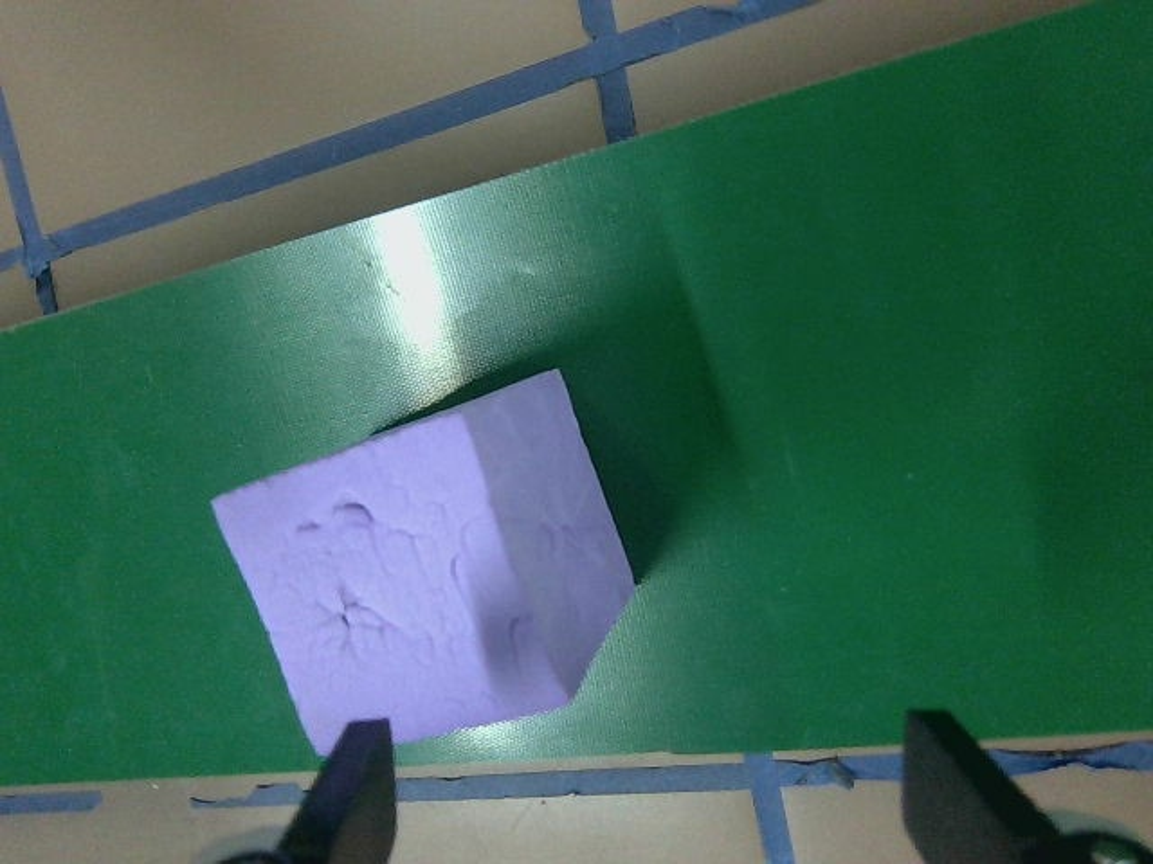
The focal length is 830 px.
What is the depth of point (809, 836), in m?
0.28
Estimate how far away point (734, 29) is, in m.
0.24
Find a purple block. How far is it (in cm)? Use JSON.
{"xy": [431, 560], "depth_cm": 15.9}
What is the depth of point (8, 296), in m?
0.34
